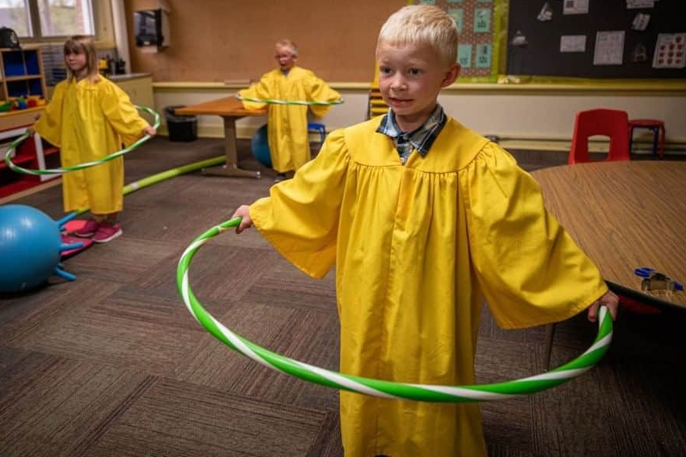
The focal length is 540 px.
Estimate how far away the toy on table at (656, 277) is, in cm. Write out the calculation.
Opposite edges: (633, 270), (682, 290)
Real size ≈ 14.6 cm
Size in pixels = √((682 − 633)² + (290 − 270)²) = 53 px
Distance from the camera = focal length × real size / size in pixels = 540 × 14.6 / 53 = 148.8 cm
